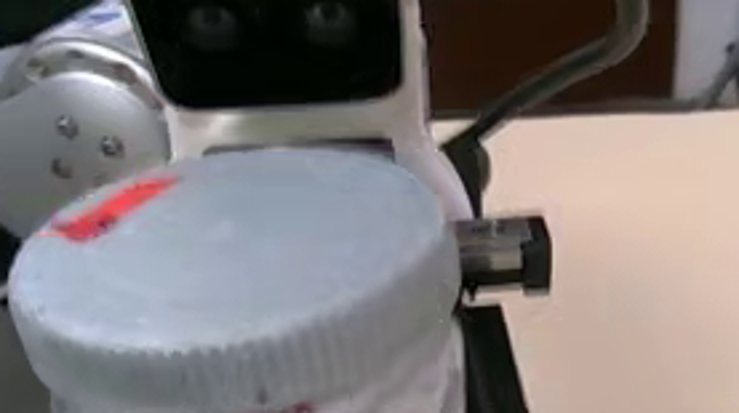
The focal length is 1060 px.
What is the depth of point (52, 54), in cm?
25.5
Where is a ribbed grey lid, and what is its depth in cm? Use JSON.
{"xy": [238, 283], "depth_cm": 10.9}
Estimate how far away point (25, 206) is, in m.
0.267
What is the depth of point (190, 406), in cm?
10.4
